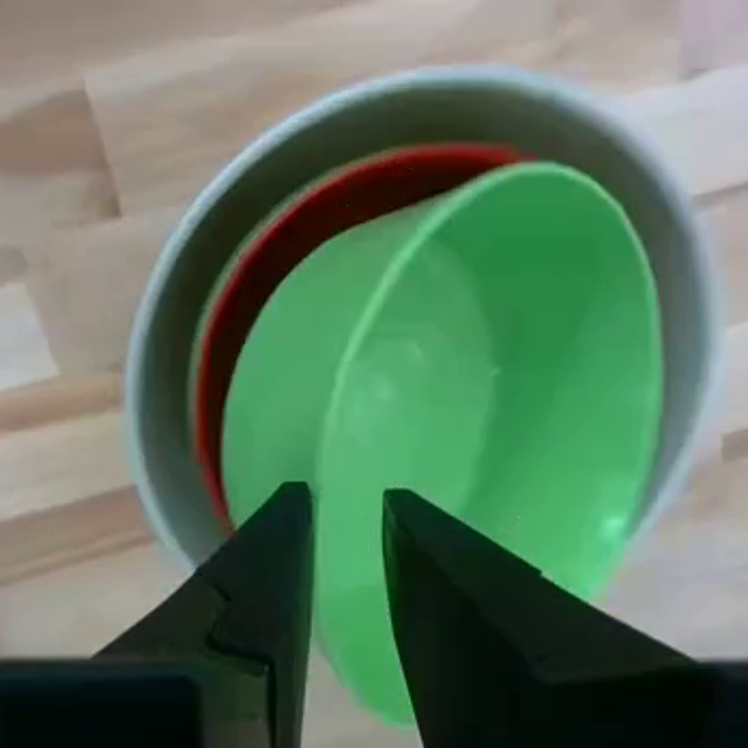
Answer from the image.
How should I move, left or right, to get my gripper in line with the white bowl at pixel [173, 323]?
left
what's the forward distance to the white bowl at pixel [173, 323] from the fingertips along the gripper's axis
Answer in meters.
0.138
